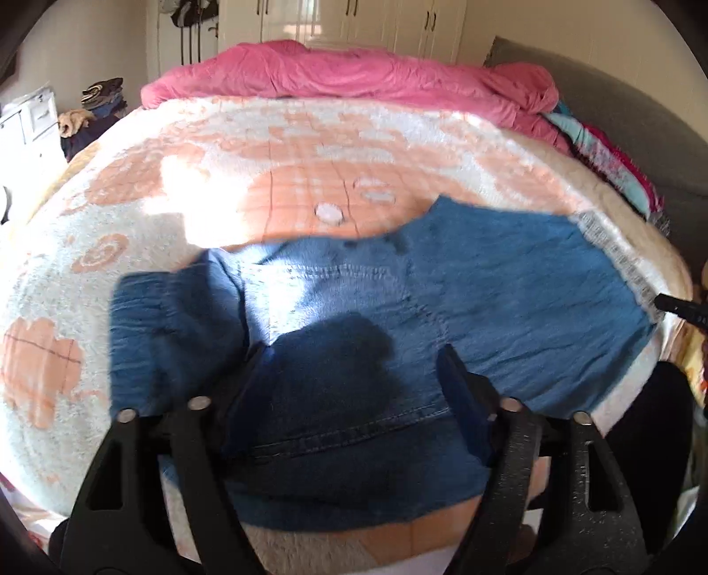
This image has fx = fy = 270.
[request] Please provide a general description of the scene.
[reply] The photo shows a bedroom in which a blue denim garment is spread out on a bed with a peach and white patterned cover. A bunched pink duvet lies across the far side of the bed, and a grey headboard stands to the right. White cabinets are visible in the background, and a pile of folded clothes is on the left.
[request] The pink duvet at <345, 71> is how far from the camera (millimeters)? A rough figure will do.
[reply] 617
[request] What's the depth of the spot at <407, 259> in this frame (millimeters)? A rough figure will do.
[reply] 190
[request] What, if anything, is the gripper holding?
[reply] The gripper's jaws are open, and it does not appear to be holding anything.
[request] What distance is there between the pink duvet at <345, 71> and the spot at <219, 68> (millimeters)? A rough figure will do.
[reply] 362
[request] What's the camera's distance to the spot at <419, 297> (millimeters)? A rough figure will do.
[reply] 170
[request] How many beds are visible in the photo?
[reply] One bed is visible.
